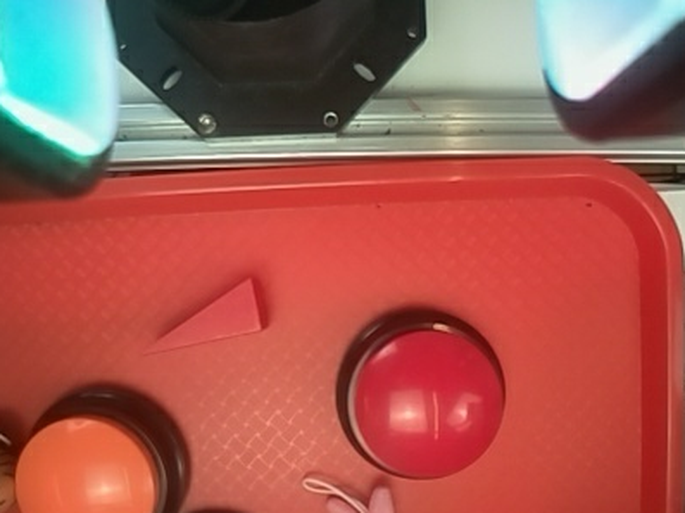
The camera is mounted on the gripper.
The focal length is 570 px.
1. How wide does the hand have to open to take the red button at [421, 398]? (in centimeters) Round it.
Somewhere near 8 cm.
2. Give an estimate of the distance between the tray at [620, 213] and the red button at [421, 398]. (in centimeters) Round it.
That's roughly 14 cm.
